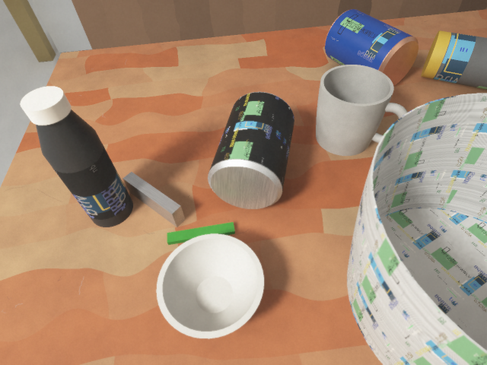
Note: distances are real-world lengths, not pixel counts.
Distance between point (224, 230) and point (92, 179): 5.1 inches
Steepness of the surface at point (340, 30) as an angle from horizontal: 52 degrees
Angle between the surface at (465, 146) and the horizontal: 85 degrees
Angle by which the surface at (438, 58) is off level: 68 degrees
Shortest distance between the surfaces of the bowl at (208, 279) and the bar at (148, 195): 1.6 inches
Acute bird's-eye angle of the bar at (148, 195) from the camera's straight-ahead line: 49 degrees
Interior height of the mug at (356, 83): 2.8 inches
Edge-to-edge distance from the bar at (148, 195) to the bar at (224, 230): 0.3 inches
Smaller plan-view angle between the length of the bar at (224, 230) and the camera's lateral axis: 10 degrees
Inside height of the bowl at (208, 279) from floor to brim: 1.1 inches
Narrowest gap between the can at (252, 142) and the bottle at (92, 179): 3.4 inches
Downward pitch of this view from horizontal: 51 degrees
